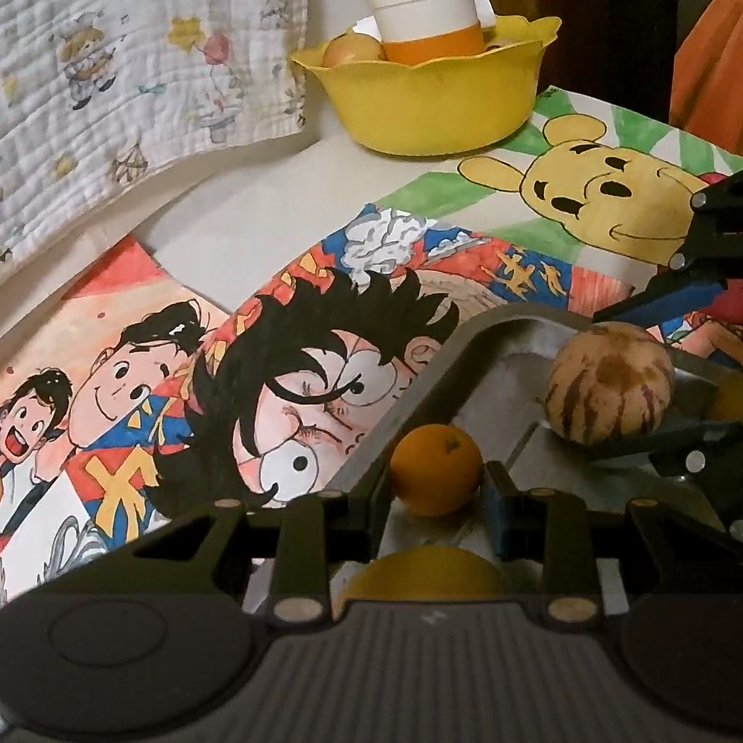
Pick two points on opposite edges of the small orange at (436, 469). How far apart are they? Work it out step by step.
True span ~ 3.4 cm
Edges: (436, 424), (436, 516)
Apparent span = 516 - 424 = 92 px
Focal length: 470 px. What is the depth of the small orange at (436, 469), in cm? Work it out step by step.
Distance = focal length * true span / apparent span = 470 * 3.4 / 92 = 17.4 cm
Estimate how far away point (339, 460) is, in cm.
19.7
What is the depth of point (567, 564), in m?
0.075
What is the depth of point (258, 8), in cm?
26.6
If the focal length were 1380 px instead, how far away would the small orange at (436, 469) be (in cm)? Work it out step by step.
Distance = focal length * true span / apparent span = 1380 * 3.4 / 92 = 51.0 cm
